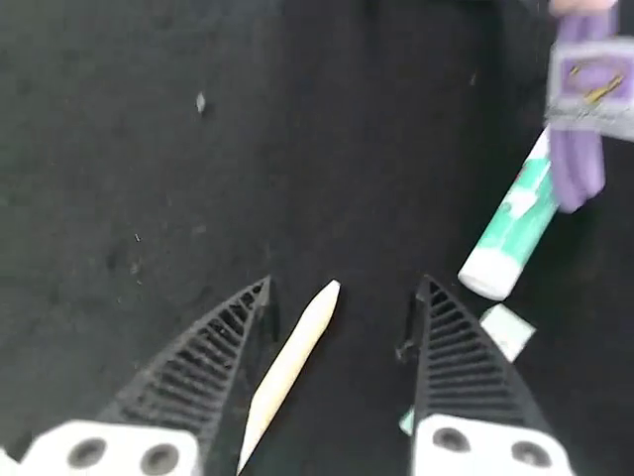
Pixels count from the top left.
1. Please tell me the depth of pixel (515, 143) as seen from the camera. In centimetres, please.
roughly 20.7 cm
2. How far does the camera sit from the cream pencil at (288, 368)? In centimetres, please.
roughly 18.5 cm
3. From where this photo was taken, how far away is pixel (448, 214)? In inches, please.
roughly 8.0 in
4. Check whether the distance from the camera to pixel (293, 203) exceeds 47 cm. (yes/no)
no
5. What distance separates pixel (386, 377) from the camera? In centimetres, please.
roughly 18.8 cm
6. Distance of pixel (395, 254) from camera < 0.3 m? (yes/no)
yes
